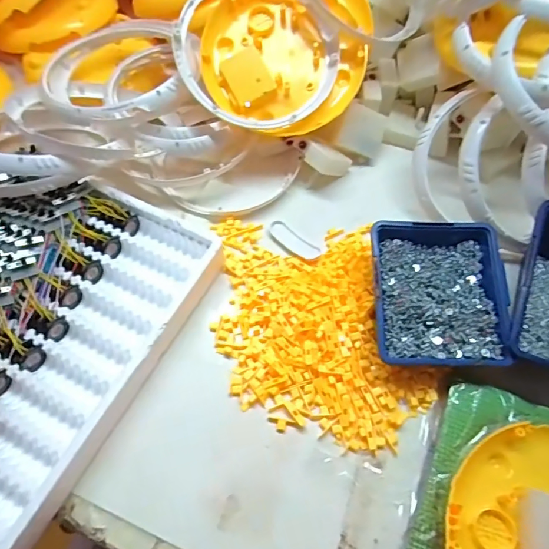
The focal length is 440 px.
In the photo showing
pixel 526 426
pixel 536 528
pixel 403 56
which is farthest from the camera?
pixel 403 56

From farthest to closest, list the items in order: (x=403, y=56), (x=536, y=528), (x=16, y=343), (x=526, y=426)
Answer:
1. (x=403, y=56)
2. (x=16, y=343)
3. (x=526, y=426)
4. (x=536, y=528)

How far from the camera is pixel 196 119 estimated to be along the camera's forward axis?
1.894 feet

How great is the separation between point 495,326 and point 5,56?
679 millimetres

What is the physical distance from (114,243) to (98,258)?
2.4cm

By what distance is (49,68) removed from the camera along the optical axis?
0.515m

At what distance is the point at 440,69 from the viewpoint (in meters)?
0.492

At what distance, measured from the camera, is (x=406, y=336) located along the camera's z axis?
1.312 feet

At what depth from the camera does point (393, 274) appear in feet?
1.382

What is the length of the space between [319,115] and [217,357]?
0.295 m

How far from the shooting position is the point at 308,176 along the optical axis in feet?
1.725

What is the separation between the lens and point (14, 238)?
0.431 metres

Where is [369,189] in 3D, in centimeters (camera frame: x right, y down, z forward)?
(11.0, -9.8, 50.4)

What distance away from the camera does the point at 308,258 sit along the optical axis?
46.6 cm

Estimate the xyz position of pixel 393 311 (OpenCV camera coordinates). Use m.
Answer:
(0.110, 0.035, 0.403)

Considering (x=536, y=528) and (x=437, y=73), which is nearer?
(x=536, y=528)

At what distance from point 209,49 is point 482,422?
18.85 inches

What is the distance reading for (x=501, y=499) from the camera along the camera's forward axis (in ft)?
1.131

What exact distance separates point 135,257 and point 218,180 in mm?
141

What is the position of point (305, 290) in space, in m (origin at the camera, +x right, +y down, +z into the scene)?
(0.031, 0.016, 0.443)

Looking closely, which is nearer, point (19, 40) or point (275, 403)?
point (275, 403)

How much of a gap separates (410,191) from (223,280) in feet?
0.768

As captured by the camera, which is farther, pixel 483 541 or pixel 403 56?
pixel 403 56
